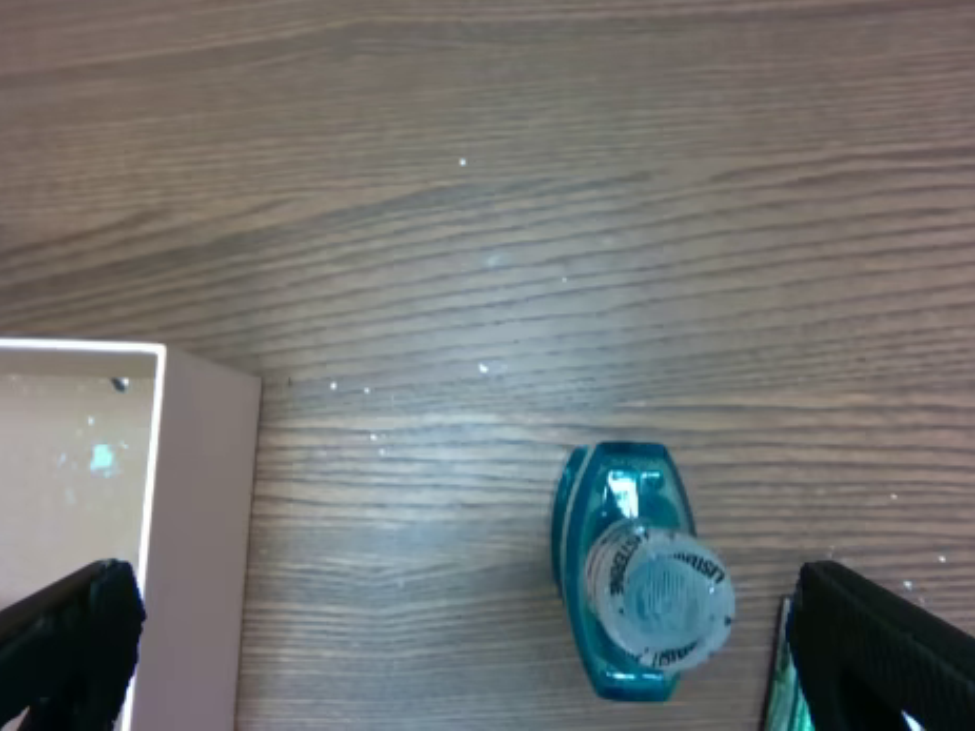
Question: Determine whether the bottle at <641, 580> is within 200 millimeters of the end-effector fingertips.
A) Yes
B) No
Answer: A) Yes

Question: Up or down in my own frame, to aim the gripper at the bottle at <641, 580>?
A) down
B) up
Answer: A) down

